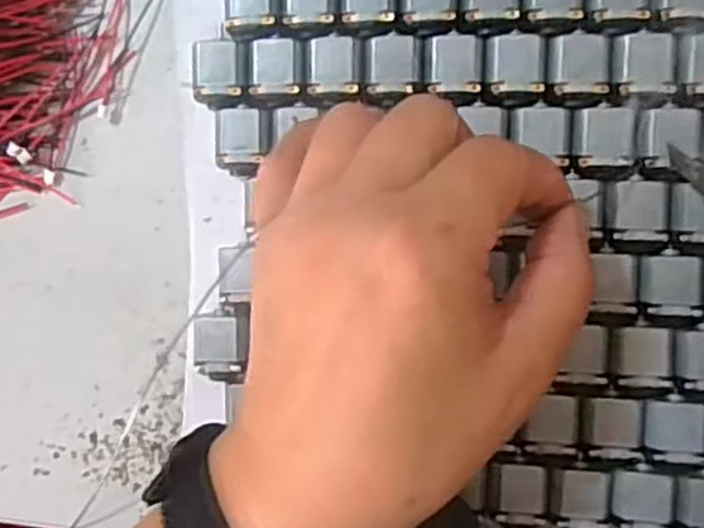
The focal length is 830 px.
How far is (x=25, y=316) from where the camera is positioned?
0.30 meters

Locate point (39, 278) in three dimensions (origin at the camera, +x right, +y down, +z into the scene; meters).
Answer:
(-0.118, 0.005, 0.299)

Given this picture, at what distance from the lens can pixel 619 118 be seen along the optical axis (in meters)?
0.27

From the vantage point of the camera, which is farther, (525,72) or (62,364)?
(62,364)

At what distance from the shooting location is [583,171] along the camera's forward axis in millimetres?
277

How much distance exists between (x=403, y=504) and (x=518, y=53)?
15.1cm

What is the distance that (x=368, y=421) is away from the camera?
0.648 feet

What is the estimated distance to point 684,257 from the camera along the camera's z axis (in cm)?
28.0

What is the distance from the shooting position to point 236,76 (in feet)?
0.91

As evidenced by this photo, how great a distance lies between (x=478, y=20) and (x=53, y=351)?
0.631 feet

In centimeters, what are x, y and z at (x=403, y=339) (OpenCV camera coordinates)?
(1.1, 1.7, 19.2)

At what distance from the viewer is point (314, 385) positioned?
0.668 feet

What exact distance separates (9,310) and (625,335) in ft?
0.72

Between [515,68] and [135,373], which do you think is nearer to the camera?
[515,68]

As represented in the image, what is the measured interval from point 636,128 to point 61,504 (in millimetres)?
241

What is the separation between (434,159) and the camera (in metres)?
0.21

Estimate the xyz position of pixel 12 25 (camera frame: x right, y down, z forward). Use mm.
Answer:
(-121, -85, 279)

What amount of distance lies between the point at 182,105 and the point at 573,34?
13.5 centimetres

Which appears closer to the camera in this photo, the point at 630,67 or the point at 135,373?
the point at 630,67

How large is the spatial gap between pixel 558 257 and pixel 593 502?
9.9 centimetres

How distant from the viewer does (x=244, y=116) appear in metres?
0.28
